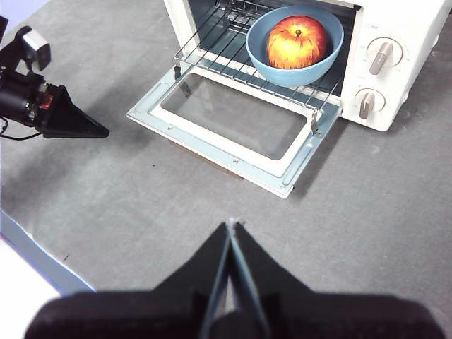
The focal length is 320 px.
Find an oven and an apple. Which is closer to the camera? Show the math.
Oven: pixel (259, 128), depth ≈ 50.9 cm
Apple: pixel (299, 38), depth ≈ 37.9 cm
Comparison: 37.9 < 50.9
Closer: apple
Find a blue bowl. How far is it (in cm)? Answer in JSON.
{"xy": [300, 77], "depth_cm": 38.0}
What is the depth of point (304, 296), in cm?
5.8
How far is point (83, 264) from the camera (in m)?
0.43
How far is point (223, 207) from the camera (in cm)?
44.8
